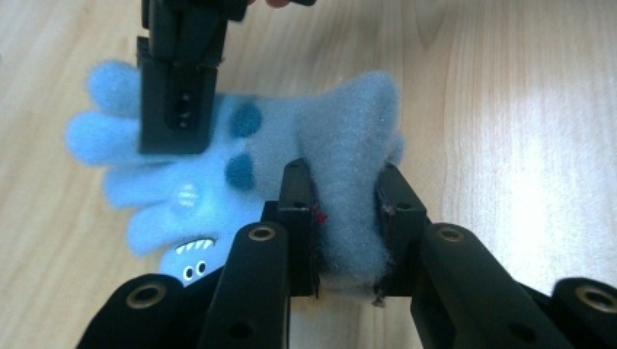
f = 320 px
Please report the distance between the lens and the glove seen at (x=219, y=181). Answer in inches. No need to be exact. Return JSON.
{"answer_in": 4}
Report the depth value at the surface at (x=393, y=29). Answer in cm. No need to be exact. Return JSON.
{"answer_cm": 18}
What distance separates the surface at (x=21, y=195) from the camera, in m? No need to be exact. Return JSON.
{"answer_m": 0.21}
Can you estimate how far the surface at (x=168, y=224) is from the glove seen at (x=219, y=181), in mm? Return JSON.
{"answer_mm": 24}
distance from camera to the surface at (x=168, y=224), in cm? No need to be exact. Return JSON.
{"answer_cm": 11}
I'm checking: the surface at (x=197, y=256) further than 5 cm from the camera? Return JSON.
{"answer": true}
